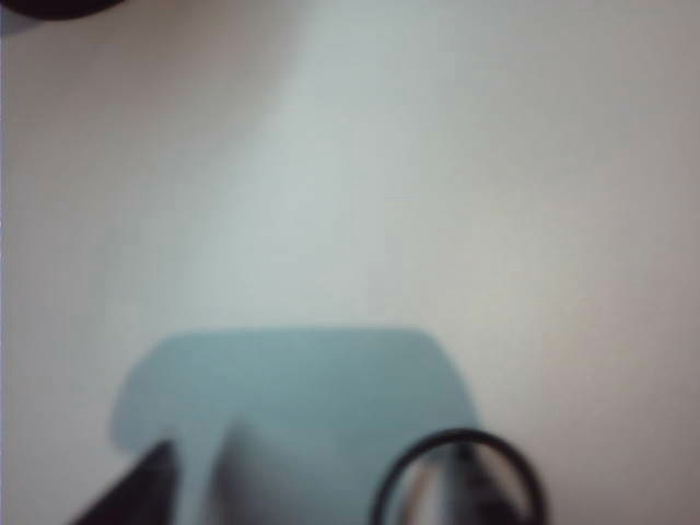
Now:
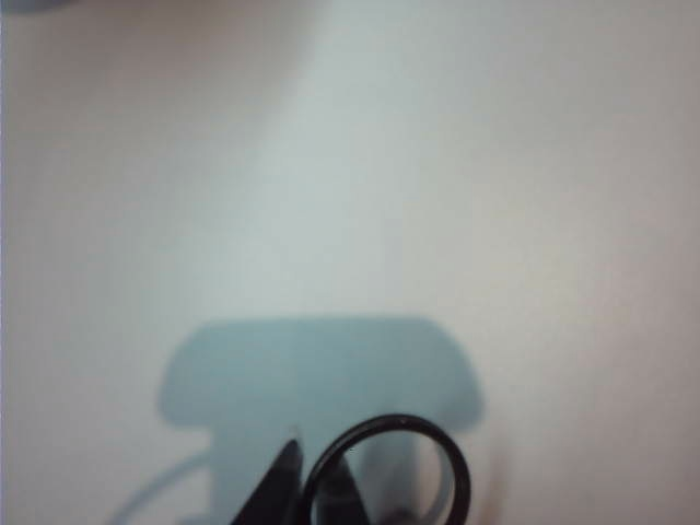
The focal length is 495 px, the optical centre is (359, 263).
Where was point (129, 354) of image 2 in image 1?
[84, 408]
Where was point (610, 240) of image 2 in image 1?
[636, 273]
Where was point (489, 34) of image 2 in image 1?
[491, 42]
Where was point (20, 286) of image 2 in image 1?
out of view
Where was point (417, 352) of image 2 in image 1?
[416, 404]
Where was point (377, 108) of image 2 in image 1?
[367, 125]
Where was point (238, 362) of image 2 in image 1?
[210, 417]
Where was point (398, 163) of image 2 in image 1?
[391, 186]
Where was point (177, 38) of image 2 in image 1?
[141, 47]
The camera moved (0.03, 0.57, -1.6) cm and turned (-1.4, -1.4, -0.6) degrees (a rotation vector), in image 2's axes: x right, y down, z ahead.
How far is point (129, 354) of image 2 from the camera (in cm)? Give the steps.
Match in image 1: (84, 408)
Lens distortion: small
Corrected for the turn = (84, 408) rotated by (1.4, 1.4, 0.6) degrees = (100, 390)
Disparity in y = 390 - 354 = 36 px
Pixels from centre = 390 - 263 = 127 px
Depth = (focal length · move down - pixels from centre · move ahead) / disparity = (495 · 0.57 - 127 · (-1.6)) / 36 = (282.15 - (-203.2)) / 36 = 485.35 / 36 = 13.5 cm
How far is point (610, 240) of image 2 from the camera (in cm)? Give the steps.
Match in image 1: (636, 273)
Lens distortion: small
Corrected for the turn = (636, 273) rotated by (1.4, 1.4, 0.6) degrees = (652, 264)
Disparity in x = 652 - 610 = 42 px
Pixels from centre = 652 - 359 = 293 px
Depth = (focal length · move right - pixels from centre · move ahead) / disparity = (495 · 0.03 - 293 · (-1.6)) / 42 = (14.85 - (-468.8)) / 42 = 483.65 / 42 = 11.5 cm
